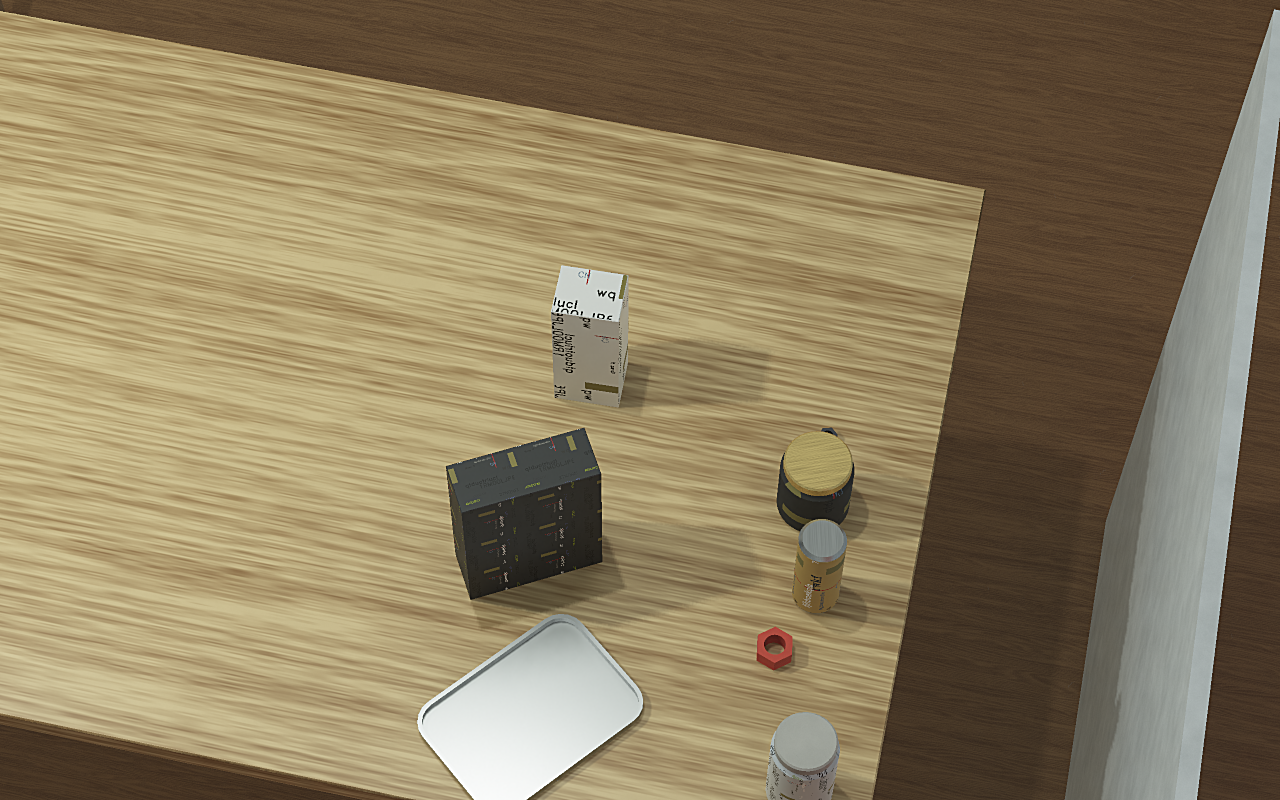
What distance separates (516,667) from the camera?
3025 mm

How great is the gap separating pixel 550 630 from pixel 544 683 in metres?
0.065

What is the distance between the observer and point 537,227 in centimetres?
332.7

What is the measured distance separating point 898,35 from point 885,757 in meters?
1.275

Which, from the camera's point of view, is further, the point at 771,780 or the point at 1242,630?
the point at 1242,630

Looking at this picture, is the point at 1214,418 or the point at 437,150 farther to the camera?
the point at 437,150

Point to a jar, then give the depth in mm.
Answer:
(815, 480), 3033 mm

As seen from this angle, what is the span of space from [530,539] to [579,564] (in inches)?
4.26

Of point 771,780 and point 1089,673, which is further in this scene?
point 1089,673

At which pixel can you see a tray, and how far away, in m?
(530, 712), 2.997 m

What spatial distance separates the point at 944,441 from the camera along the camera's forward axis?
407.7cm

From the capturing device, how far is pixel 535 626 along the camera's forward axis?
9.975 feet

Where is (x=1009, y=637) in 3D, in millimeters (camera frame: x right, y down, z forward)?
(530, 341, 3914)

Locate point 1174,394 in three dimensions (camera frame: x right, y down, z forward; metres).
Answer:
(0.646, -0.007, 3.298)

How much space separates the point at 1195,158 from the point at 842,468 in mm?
1531

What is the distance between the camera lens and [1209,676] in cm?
257.9

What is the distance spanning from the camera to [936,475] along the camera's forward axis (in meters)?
4.048

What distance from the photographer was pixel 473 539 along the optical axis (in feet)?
9.675

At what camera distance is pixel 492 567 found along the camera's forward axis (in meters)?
3.019
